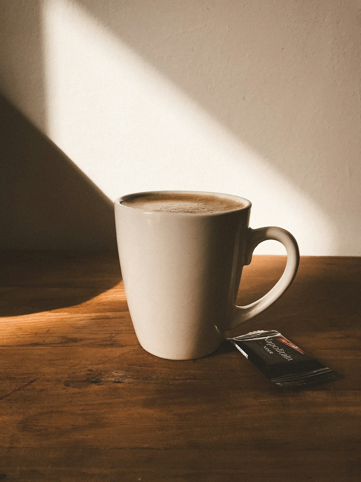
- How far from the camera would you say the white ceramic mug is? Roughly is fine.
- ~30 centimeters
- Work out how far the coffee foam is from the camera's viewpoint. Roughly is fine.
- ~35 centimeters
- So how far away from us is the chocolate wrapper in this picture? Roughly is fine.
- ~31 centimeters
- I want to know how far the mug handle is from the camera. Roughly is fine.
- ~33 centimeters
